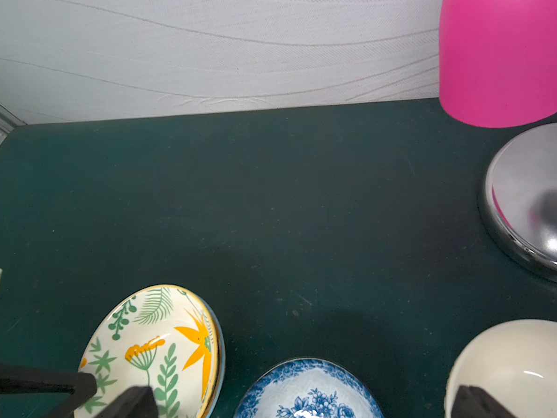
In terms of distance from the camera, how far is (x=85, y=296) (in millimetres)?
387

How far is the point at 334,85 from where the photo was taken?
0.436 metres

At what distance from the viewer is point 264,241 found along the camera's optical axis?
1.171 feet

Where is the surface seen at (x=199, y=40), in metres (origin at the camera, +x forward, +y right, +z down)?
(0.429, -0.101, -0.203)

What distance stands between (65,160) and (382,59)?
51.2cm

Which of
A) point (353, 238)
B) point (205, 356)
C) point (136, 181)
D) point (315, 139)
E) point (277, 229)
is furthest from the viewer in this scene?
point (136, 181)

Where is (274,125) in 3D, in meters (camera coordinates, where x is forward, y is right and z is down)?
(0.447, -0.004, -0.107)

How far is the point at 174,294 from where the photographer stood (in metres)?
0.277

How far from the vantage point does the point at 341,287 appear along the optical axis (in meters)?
0.306

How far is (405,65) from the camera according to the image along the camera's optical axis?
0.390m

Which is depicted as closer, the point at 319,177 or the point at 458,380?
the point at 458,380

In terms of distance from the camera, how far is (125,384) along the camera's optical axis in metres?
0.271

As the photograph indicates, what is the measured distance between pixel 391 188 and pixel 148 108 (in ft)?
1.382

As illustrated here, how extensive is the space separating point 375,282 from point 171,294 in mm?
190

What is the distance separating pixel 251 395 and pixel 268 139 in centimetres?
30.0

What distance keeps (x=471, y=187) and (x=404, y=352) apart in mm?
175

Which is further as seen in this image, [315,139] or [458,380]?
[315,139]

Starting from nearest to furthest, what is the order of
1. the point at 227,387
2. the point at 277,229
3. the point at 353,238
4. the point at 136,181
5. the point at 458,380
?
the point at 458,380
the point at 227,387
the point at 353,238
the point at 277,229
the point at 136,181

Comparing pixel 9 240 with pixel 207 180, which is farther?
pixel 9 240

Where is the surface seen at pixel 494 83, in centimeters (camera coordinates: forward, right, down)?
(19.9, 13.7, -7.4)

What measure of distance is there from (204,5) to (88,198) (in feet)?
0.973

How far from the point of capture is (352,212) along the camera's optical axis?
1.133 ft

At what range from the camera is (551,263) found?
0.250 metres
